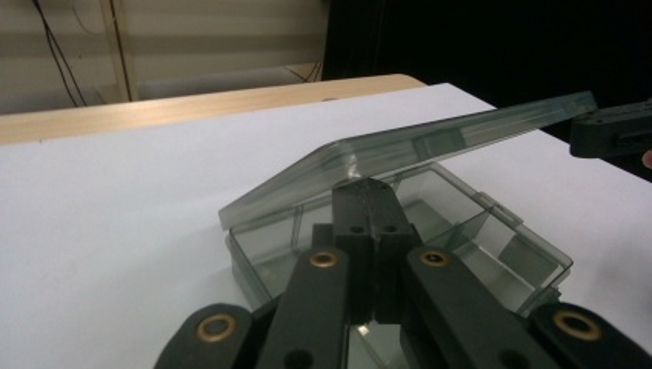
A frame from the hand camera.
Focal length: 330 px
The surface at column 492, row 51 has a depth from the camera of 99.6cm.
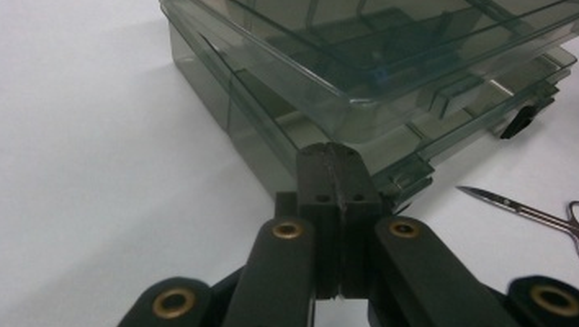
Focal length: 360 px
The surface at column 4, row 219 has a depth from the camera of 12.7cm.
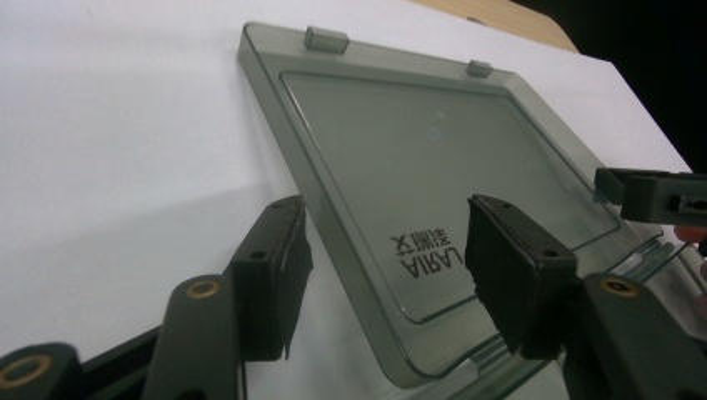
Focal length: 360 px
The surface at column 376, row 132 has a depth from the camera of 15.4cm.
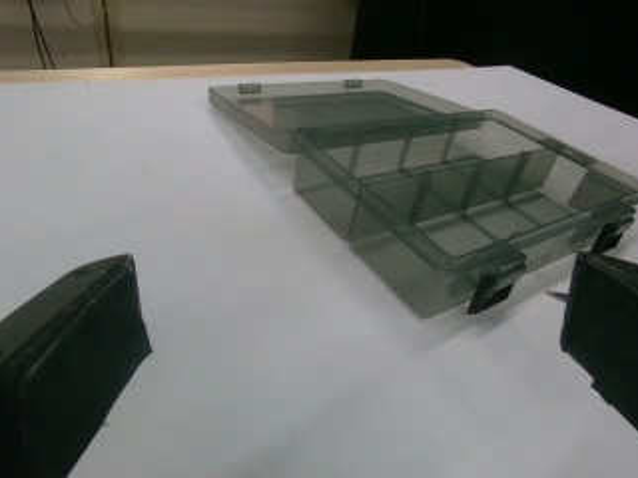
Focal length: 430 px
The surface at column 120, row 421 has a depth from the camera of 14.8cm.
